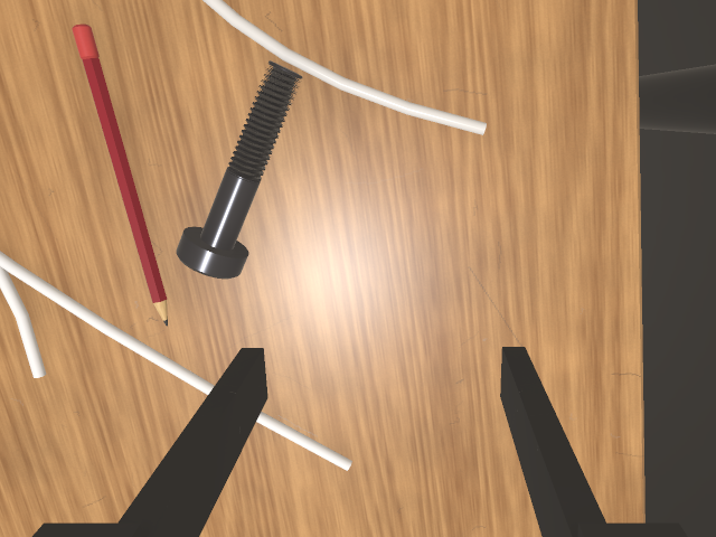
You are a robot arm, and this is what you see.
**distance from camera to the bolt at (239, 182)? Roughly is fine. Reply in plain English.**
25 centimeters, roughly.

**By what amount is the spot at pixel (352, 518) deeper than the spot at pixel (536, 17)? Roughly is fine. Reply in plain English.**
8 centimeters.

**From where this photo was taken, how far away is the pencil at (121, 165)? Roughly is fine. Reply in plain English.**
Looks like 27 centimeters.

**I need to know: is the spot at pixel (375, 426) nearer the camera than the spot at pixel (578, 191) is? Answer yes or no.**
No

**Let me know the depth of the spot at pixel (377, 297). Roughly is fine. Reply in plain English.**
Close to 28 centimeters.

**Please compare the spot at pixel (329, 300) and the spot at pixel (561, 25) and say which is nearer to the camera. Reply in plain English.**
The nearer one is the spot at pixel (561, 25).

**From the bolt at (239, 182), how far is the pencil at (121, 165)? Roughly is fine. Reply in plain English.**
The distance is about 6 centimeters.

